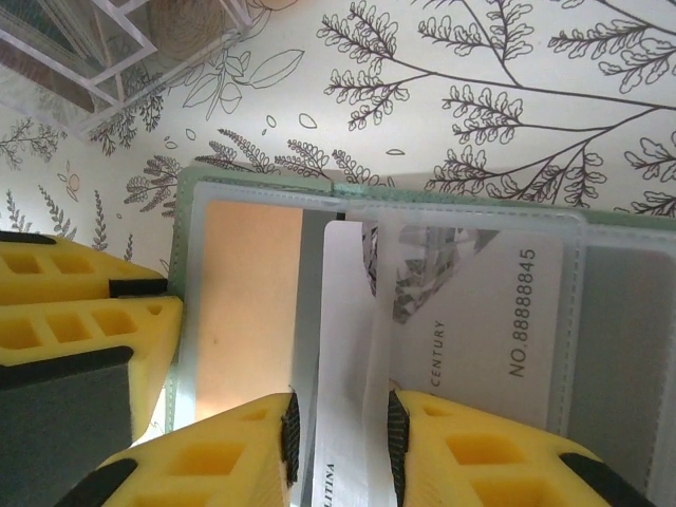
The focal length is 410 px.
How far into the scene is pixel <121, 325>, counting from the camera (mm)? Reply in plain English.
In this image, the depth of pixel <121, 325> is roughly 113 millimeters.
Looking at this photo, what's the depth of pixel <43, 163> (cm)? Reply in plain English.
Pixel <43, 163> appears at a camera distance of 18.7 centimeters.
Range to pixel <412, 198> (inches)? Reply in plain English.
The estimated depth of pixel <412, 198> from the camera is 3.9 inches.
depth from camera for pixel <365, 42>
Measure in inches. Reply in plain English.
The camera is separated from pixel <365, 42> by 4.3 inches.
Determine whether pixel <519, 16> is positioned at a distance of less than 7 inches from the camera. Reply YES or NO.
YES.
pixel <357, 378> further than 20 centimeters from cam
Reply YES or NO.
NO.
